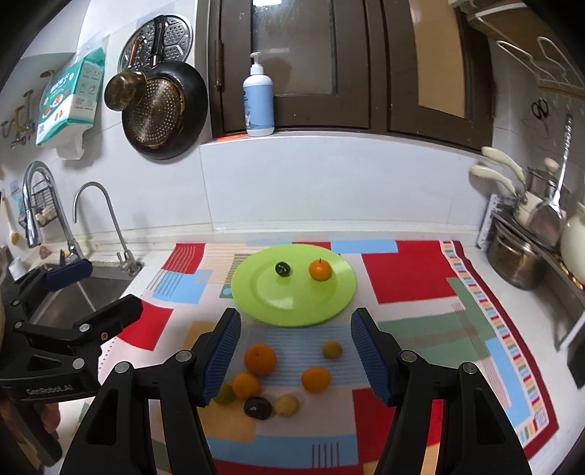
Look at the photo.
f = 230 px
What's the z-distance of the dark plum-like fruit at (257,406) from the camera, in millimeters? Roughly is fine. Say it as you would aloud.
One hundred ninety-nine millimetres

What is the true 3D distance from the pale fruit at (286,405) to the green plate at (263,300), in millimeters? Roughly is fine. Say it as you would aloud.
One hundred ninety-two millimetres

Is the yellow fruit at (332,349) or the mat at (402,278) the nearer one?
The yellow fruit

Checking: how far is the green plate at (263,300) from my camera right now, in millimeters? Roughly is fine. Say it as you would aloud.
Three hundred seventy-one millimetres

